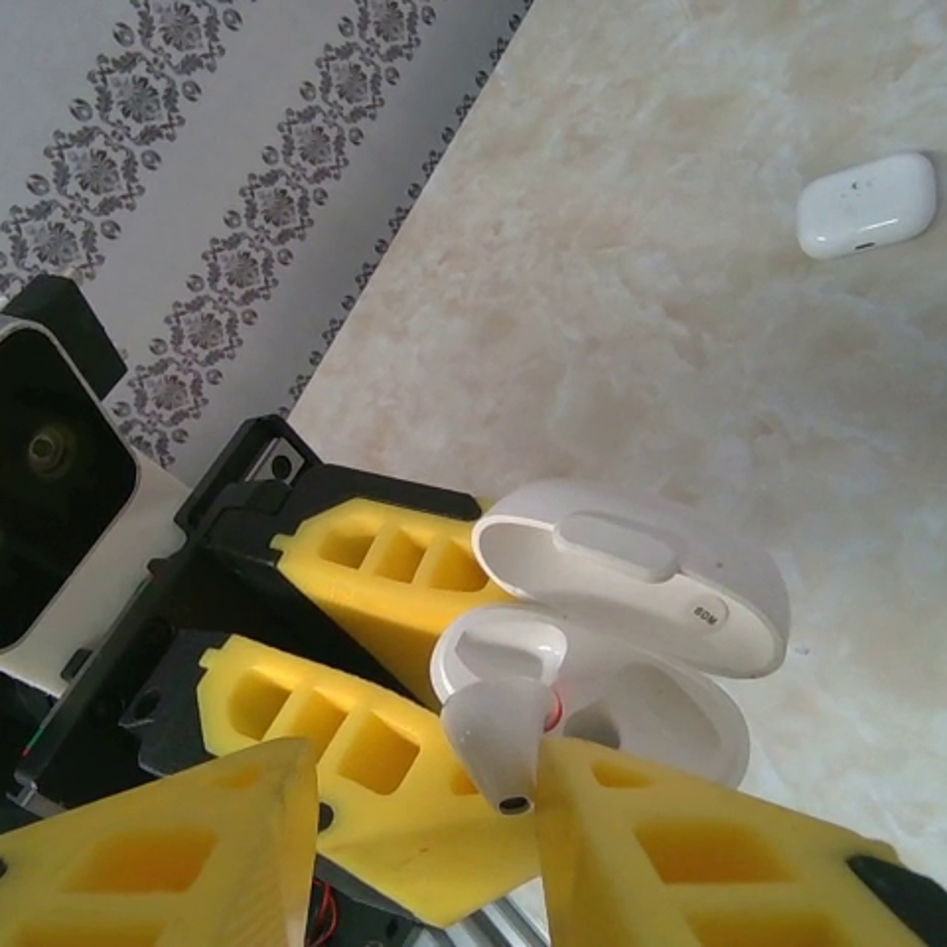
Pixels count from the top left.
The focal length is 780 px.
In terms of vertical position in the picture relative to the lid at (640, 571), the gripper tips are further down.
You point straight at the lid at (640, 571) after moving 2.7 centimeters right and 1.9 centimeters up.
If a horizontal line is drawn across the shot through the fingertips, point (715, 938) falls below it.
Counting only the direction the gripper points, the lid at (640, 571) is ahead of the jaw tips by 1.6 centimeters.
